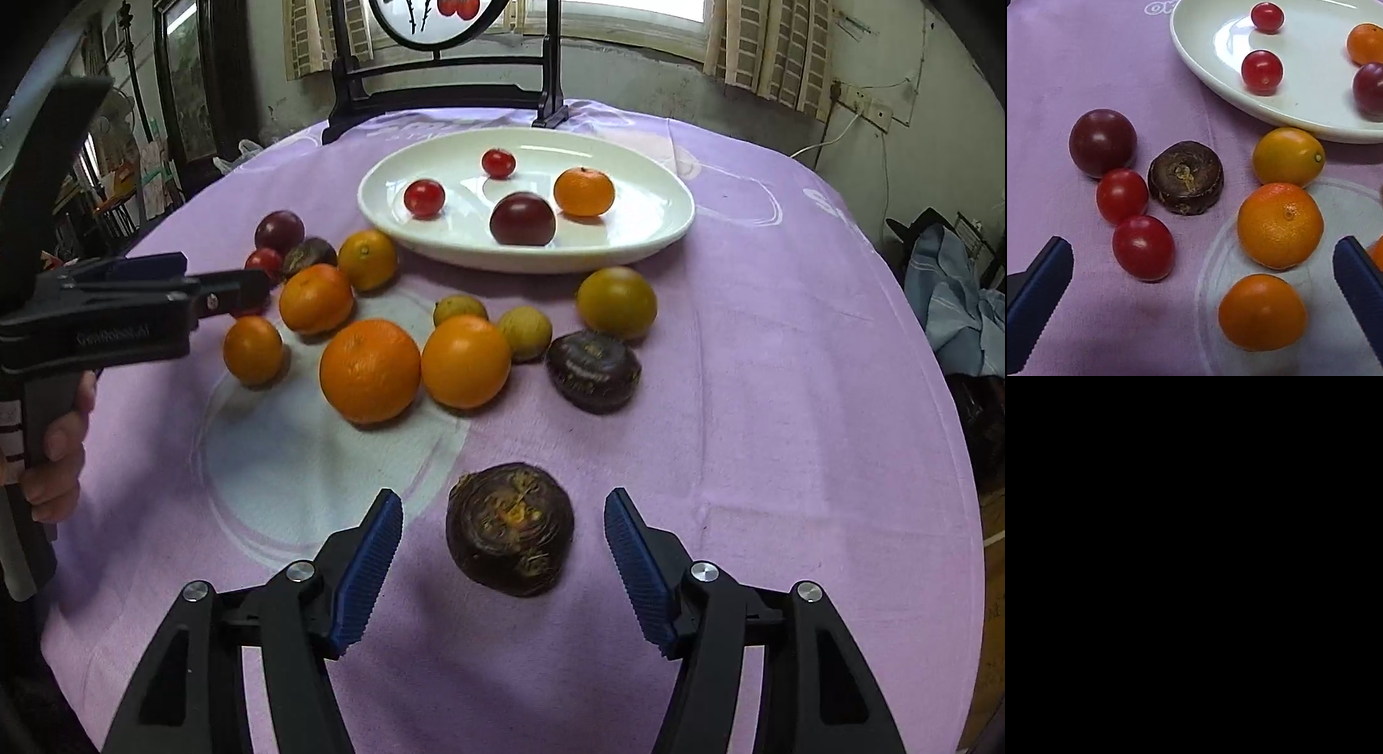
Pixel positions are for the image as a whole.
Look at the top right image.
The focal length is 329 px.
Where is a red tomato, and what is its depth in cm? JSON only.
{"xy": [1142, 248], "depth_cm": 14.3}
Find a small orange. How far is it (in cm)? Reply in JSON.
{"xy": [1261, 312], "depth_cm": 12.0}
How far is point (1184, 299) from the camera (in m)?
0.151
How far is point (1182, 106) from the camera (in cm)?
23.6
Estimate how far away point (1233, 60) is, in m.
0.263
